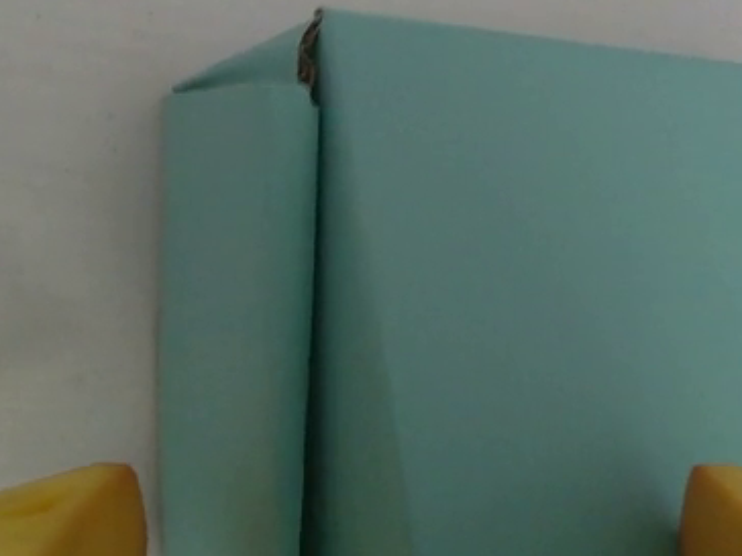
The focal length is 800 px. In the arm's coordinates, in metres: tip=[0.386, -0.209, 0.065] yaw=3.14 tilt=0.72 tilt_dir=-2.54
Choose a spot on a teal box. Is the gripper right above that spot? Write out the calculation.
Teal box: at (608, 271)
Spot straight below the gripper: (424, 501)
Gap right in the picture ≈ 0.027 m
Gap up in the picture ≈ 0.025 m
Picture right, in the arm's axes = (cos(yaw), sin(yaw)) = (cos(3.14), sin(3.14)) = (-1.000, 0.002)
Picture up, in the arm's axes = (-sin(yaw), cos(yaw)) = (-0.002, -1.000)
Move = gap right · picture right + gap up · picture up = 0.027 · (-1.000, 0.002) + 0.025 · (-0.002, -1.000) = (-0.027, -0.025) m
Goal = tip + move = (0.386, -0.209) + (-0.027, -0.025) = (0.359, -0.234) m
Length of the move = √((-0.027)² + (-0.025)²) = 0.037 m
Lined up (within 0.02 m)? 0.037 ≥ 0.02, so no
